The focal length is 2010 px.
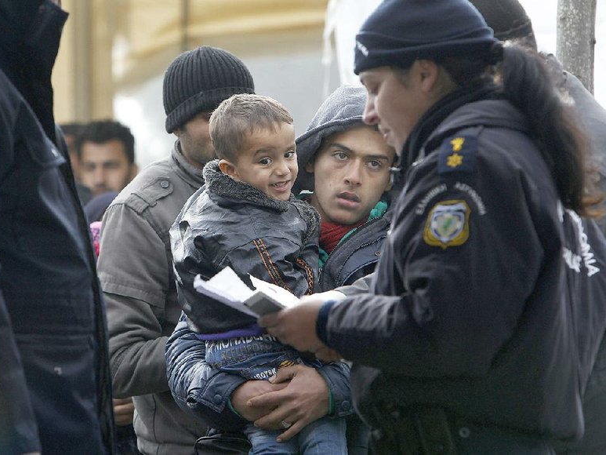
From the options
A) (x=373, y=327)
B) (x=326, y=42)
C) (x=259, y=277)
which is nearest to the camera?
(x=373, y=327)

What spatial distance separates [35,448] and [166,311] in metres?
3.00

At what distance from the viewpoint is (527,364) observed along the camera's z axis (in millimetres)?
4472

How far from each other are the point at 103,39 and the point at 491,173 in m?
13.9

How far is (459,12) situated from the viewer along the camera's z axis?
4632 mm

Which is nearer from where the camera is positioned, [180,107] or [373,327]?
[373,327]

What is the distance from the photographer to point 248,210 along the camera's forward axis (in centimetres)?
609

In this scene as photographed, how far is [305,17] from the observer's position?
16469mm

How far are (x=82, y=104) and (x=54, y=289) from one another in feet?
44.1

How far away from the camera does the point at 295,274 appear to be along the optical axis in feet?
19.6

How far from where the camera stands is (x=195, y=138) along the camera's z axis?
752cm

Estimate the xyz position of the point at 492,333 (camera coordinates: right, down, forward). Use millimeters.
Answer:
(408, 227, 4316)

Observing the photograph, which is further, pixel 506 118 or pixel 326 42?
pixel 326 42

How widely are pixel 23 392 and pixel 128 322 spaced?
2.73 meters

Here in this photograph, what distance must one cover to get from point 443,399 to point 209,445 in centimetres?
165

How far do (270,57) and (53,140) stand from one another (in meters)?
11.1

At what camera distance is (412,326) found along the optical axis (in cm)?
436

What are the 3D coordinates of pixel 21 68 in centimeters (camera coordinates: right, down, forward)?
(-66, -37, 474)

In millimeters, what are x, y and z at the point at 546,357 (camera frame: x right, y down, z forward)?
(542, 289, 4476)

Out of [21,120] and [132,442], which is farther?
[132,442]

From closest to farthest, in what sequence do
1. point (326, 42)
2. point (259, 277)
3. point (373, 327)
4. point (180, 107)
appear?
point (373, 327) → point (259, 277) → point (180, 107) → point (326, 42)

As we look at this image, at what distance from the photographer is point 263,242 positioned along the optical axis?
5.95 m

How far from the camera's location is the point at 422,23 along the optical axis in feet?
15.0
